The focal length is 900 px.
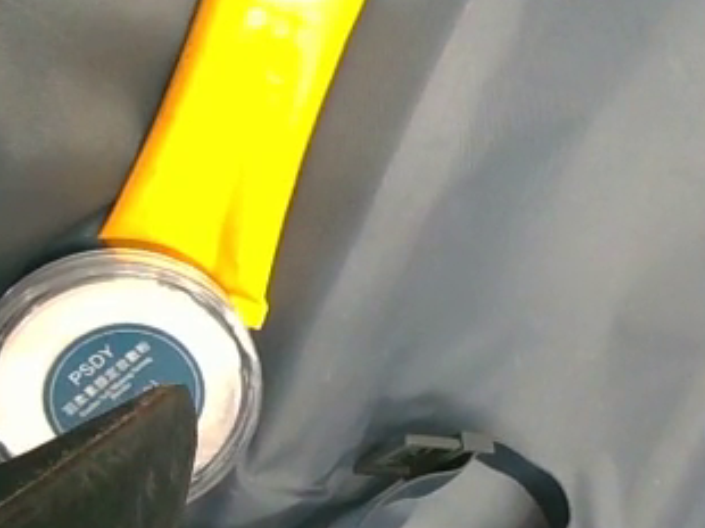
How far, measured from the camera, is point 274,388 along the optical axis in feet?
0.777

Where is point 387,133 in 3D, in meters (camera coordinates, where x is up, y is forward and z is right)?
(0.033, 0.227, 0.009)

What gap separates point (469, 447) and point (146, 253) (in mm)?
104

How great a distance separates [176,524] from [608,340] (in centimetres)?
17.4

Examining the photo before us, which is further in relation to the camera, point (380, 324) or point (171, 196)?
point (380, 324)

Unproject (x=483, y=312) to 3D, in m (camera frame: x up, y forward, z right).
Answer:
(-0.014, 0.260, 0.039)

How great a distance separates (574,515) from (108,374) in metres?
0.162

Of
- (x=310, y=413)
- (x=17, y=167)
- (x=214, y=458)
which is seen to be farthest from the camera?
(x=310, y=413)

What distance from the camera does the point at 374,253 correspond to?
0.771 feet

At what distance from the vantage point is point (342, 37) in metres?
0.222

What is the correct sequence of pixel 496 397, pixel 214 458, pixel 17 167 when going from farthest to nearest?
pixel 496 397
pixel 214 458
pixel 17 167

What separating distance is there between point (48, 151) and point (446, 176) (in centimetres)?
9.6

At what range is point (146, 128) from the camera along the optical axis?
0.724 feet

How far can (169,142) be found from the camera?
0.219 metres

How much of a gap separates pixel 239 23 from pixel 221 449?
10.0cm

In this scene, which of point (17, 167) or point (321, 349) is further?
point (321, 349)

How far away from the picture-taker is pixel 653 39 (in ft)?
0.834

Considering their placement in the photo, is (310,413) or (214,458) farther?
(310,413)

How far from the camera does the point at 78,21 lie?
0.660 ft

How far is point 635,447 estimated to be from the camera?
29.0 centimetres

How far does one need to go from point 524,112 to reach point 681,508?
0.159 meters

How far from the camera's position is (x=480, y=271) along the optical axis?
0.255 m

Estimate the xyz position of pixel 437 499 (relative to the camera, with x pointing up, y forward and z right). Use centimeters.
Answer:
(-7.5, 28.2, 2.8)
